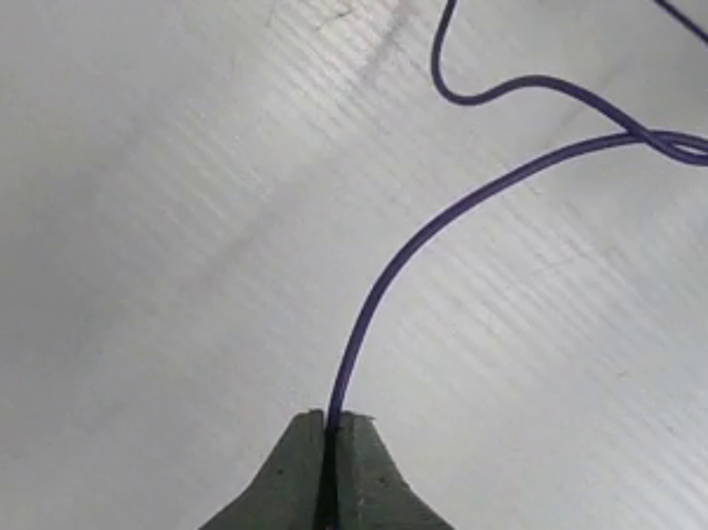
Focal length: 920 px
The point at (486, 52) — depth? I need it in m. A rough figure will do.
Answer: The point at (486, 52) sits about 0.22 metres away.
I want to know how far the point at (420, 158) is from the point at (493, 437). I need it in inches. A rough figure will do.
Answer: Best guess: 3 inches.
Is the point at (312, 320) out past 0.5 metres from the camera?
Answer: No
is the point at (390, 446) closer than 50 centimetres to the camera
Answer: Yes
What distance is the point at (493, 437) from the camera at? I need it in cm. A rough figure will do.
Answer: I'd say 24 centimetres.
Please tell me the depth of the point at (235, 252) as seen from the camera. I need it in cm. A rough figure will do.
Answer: Maybe 22 centimetres.
